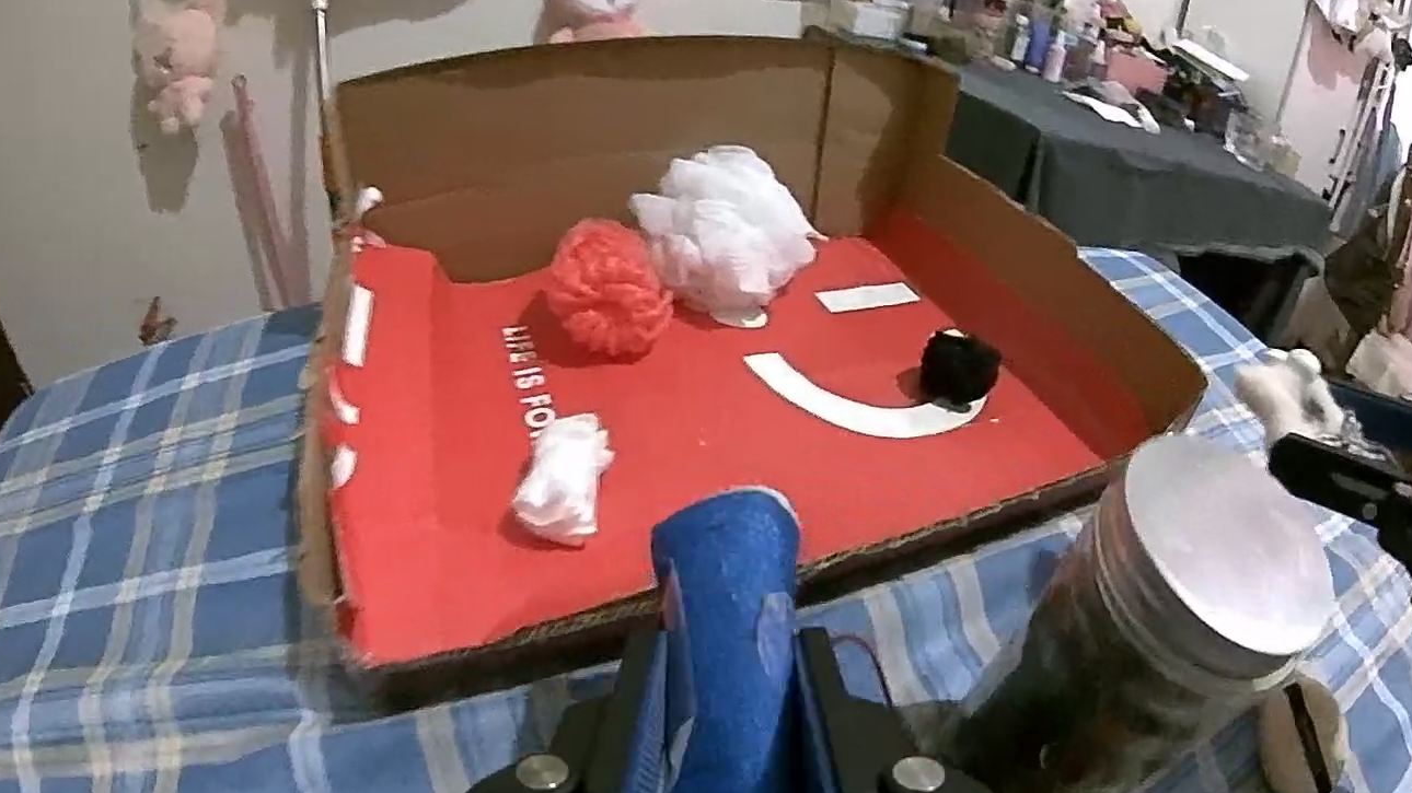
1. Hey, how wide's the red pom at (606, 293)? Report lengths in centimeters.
approx. 5.0 centimeters
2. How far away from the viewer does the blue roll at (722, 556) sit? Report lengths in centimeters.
approx. 12.4 centimeters
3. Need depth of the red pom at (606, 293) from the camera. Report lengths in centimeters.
approx. 29.9 centimeters
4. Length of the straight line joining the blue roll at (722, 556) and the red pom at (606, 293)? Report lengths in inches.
approx. 8.2 inches
